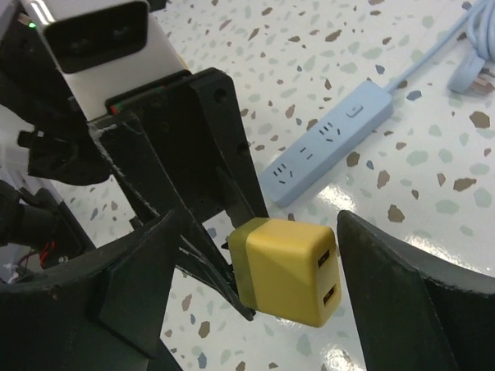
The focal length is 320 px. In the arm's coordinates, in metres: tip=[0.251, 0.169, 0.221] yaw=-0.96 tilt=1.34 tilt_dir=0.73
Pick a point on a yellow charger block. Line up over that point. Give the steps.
Yellow charger block: pixel (284, 259)
Spot straight below the gripper: (353, 277)
Offset right in the picture ≈ 0.014 m, after correcting for the viewing angle (in raw pixels, the point is left of the landing spot)
Offset up in the picture ≈ -0.021 m, after correcting for the viewing angle (in raw pixels, the point is above the landing spot)
Picture right, in the arm's axes = (cos(yaw), sin(yaw)) = (cos(-0.96), sin(-0.96)) = (0.574, -0.819)
Picture up, in the arm's axes = (-sin(yaw), cos(yaw)) = (0.819, 0.574)
Move = offset right · picture right + offset up · picture up = 0.014 · (0.574, -0.819) + (-0.021) · (0.819, 0.574) = (-0.009, -0.024) m
Goal = tip + move = (0.251, 0.169) + (-0.009, -0.024) = (0.242, 0.145) m
Length of the move = √((-0.009)² + (-0.024)²) = 0.026 m
Lined up to begin with (within 0.02 m)? 0.026 ≥ 0.02, so no
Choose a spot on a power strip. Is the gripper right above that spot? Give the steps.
Power strip: pixel (355, 116)
Spot straight below the gripper: (353, 277)
Offset right in the picture ≈ 0.028 m
Offset up in the picture ≈ 0.164 m
Picture right, in the arm's axes = (cos(yaw), sin(yaw)) = (cos(-0.96), sin(-0.96)) = (0.574, -0.819)
Picture up, in the arm's axes = (-sin(yaw), cos(yaw)) = (0.819, 0.574)
Move = offset right · picture right + offset up · picture up = 0.028 · (0.574, -0.819) + 0.164 · (0.819, 0.574) = (0.150, 0.071) m
Goal = tip + move = (0.251, 0.169) + (0.150, 0.071) = (0.401, 0.240) m
Length of the move = √(0.150² + 0.071²) = 0.166 m
Lined up (within 0.02 m)? 0.166 ≥ 0.02, so no
